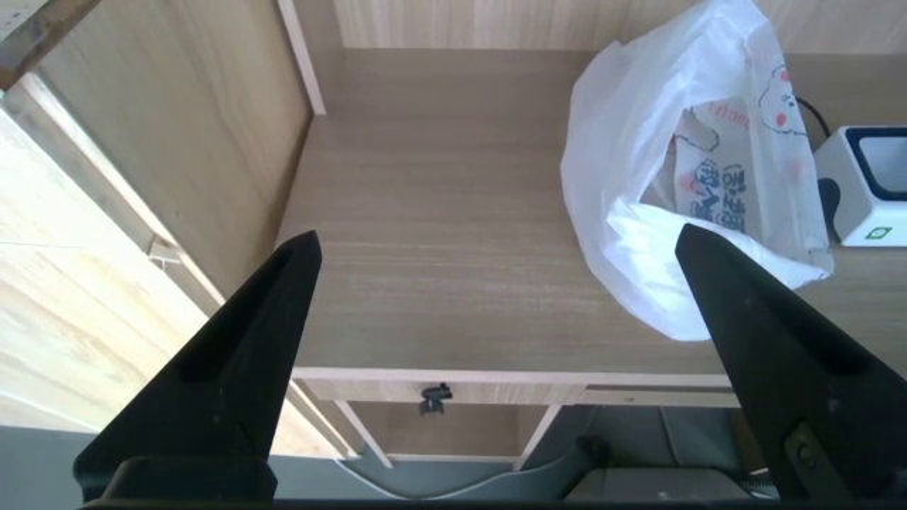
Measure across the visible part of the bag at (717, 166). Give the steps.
True span ≈ 23.5 cm
Edges: (569, 215), (805, 137)
Apparent span = √((805 − 569)² + (215 − 137)²) = 249 px
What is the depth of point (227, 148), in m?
0.41
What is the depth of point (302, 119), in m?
0.56
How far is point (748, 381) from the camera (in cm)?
9.8
